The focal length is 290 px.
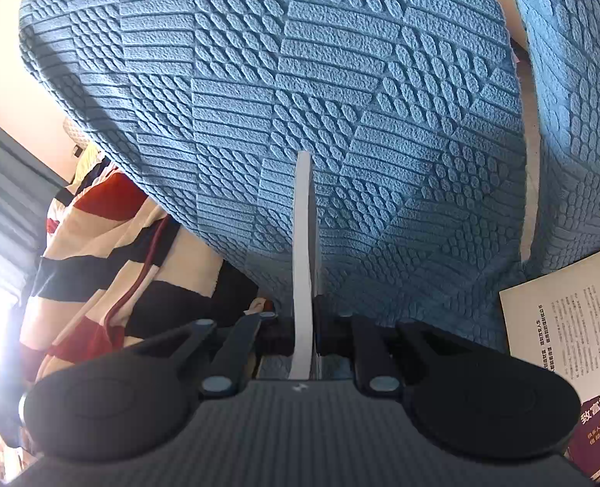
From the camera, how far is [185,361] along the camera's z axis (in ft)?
0.21

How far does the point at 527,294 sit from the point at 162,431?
30.6cm

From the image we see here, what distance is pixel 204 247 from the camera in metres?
0.37

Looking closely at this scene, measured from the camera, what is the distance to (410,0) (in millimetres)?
101

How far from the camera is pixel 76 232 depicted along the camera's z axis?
39.9 centimetres

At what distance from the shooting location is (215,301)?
348 mm

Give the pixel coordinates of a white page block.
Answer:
(305, 246)

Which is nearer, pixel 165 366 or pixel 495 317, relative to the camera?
pixel 165 366

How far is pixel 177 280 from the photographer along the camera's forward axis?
0.34 m

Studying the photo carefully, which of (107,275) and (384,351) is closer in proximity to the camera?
(384,351)

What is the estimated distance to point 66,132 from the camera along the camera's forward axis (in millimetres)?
1611

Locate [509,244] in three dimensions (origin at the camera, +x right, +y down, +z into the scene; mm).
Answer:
(211, 3, 232)

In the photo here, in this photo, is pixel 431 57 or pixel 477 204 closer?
pixel 431 57

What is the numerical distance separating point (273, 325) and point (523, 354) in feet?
0.81

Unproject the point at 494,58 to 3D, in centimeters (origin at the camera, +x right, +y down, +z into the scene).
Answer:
(11.1, -10.5, 10.9)

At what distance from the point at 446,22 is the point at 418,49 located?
2.6 centimetres

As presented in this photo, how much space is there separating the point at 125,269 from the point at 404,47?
15.90 inches

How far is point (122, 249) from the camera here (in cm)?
37.2
